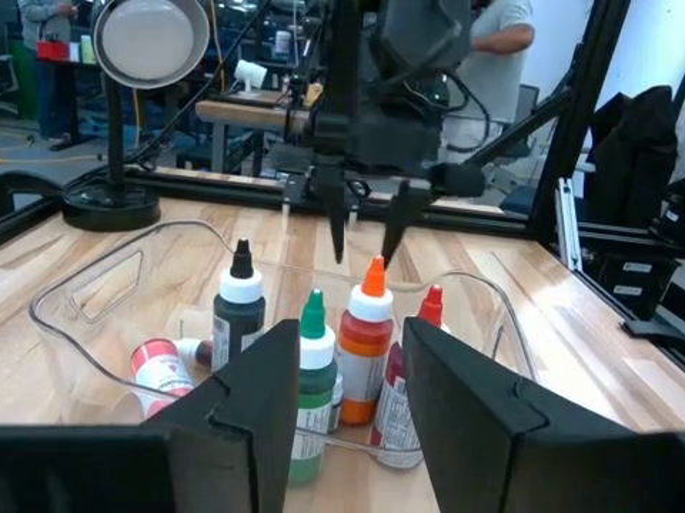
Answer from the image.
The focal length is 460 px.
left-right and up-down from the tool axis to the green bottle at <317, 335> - left by 0.3 inches and down by 2.6 inches
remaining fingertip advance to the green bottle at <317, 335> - 4.8 inches
